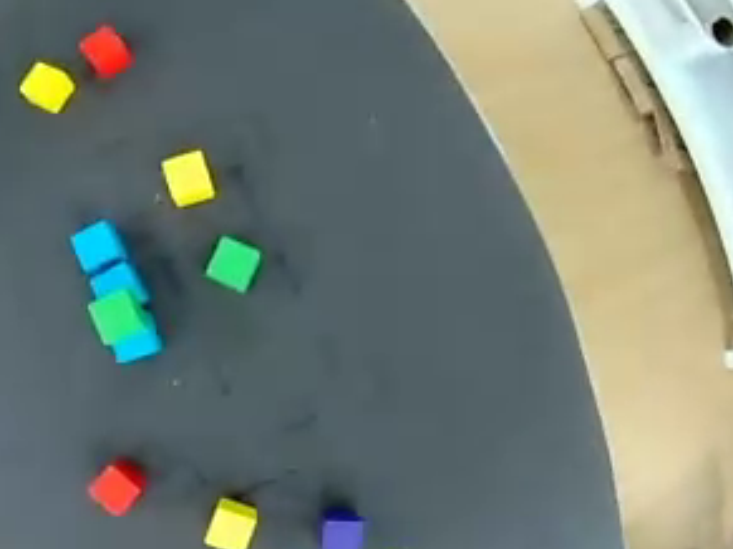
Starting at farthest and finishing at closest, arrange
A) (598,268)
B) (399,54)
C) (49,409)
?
(598,268) > (399,54) > (49,409)

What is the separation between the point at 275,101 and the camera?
429 millimetres

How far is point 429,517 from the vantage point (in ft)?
1.34

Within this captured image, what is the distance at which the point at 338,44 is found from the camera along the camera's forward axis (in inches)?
17.65

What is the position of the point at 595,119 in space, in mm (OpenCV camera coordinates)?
(679, -455, 1389)

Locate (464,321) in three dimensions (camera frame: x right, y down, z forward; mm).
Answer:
(82, 35, 435)

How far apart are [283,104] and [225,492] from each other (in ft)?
1.05

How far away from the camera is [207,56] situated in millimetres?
424

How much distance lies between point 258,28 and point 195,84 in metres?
0.08

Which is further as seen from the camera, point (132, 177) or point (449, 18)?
point (449, 18)

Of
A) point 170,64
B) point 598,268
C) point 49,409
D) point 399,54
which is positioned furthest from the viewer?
point 598,268

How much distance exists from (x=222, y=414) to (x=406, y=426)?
147 millimetres

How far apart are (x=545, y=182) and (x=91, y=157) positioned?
1.17 metres

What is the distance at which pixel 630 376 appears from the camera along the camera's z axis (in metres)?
1.31

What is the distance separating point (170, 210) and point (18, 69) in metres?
0.21

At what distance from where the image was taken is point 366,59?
1.479 ft

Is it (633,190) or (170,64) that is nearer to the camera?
(170,64)

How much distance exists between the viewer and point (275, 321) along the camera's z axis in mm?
404

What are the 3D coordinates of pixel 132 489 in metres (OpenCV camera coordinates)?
(-0.166, 0.156, 0.336)

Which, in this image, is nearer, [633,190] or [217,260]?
[217,260]

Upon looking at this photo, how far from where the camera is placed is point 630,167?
4.565ft

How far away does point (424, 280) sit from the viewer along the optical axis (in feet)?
1.42

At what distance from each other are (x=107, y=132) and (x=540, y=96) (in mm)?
1247
